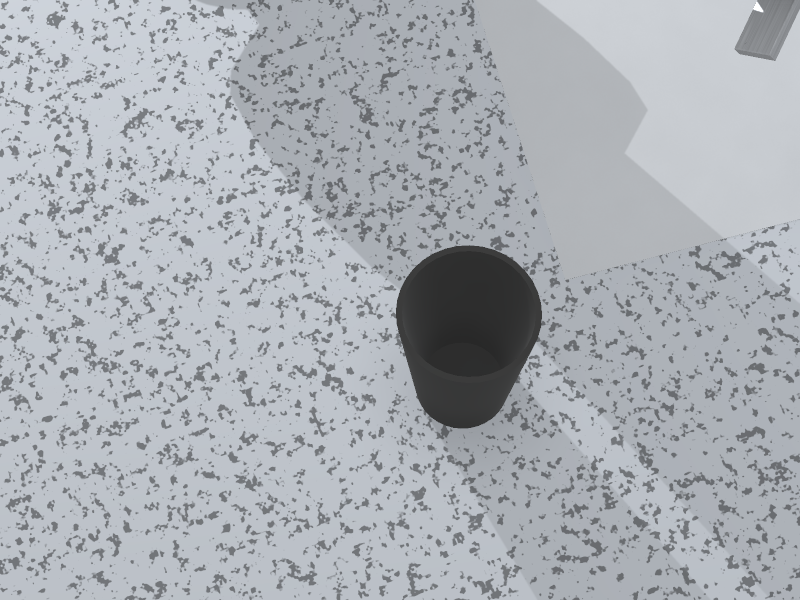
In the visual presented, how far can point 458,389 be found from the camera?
1056 millimetres

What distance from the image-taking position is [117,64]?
1216mm

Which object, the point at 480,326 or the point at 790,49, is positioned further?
the point at 790,49

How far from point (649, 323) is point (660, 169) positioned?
8.8 centimetres

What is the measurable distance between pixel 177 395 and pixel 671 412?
0.256m

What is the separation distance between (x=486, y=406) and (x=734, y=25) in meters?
0.278

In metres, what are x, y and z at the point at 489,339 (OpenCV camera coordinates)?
(0.046, 0.020, 1.142)

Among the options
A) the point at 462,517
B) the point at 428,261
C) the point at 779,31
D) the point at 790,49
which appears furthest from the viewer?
the point at 790,49

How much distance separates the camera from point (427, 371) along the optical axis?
3.428 ft

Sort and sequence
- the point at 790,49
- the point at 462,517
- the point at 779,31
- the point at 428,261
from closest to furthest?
the point at 779,31
the point at 428,261
the point at 462,517
the point at 790,49

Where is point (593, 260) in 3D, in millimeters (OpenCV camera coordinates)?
(103, -21, 1177)

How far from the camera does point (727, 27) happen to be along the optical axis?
48.24 inches

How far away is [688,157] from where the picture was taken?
119.8cm

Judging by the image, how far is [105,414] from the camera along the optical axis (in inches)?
45.16

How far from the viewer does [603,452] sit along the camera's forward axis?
1.141 metres

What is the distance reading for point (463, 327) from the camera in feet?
3.741

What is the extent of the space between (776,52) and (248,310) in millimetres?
325

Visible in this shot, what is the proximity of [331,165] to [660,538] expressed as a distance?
0.266 meters

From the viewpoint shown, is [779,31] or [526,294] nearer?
[779,31]

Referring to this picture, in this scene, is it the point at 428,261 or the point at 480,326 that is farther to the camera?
the point at 480,326

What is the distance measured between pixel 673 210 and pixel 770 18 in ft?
0.679

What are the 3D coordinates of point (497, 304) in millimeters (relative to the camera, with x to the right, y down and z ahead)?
(49, 2, 1104)

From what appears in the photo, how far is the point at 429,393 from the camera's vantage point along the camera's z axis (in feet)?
3.580
